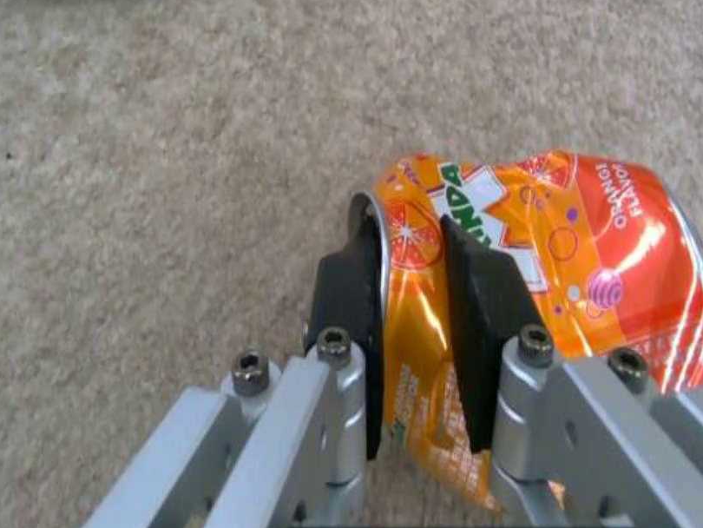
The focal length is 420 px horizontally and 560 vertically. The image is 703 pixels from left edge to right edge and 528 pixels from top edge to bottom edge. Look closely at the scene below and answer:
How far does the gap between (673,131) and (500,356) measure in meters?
0.20

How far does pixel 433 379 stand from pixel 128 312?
0.10 meters

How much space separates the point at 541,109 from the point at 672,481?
0.17 m

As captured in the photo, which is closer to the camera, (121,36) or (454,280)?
(454,280)

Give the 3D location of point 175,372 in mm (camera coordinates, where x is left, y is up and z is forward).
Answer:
(56, -26, 138)

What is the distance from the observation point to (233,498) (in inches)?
2.21

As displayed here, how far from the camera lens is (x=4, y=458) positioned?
0.12 m

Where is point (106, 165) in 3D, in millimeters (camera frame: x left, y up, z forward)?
(90, 27, 158)

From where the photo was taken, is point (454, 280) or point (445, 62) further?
point (445, 62)

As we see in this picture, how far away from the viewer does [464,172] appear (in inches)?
5.55

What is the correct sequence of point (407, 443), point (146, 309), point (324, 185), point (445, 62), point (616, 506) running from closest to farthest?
point (616, 506)
point (407, 443)
point (146, 309)
point (324, 185)
point (445, 62)

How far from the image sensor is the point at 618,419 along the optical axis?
63mm

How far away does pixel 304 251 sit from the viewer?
15.8 centimetres

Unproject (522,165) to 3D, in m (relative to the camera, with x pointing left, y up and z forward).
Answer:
(-0.058, 0.025, 0.141)

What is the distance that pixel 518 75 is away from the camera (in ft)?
0.68

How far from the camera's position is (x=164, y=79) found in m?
0.17

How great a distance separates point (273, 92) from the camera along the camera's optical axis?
0.594ft

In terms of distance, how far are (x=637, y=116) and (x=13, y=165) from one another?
276 mm

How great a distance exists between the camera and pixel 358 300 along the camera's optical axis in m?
0.10

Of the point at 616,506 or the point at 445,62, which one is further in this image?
the point at 445,62

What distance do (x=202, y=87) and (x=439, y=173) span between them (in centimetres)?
10.4

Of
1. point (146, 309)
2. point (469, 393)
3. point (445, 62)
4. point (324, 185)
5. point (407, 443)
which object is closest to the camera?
point (469, 393)

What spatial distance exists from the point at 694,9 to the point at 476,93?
170 millimetres
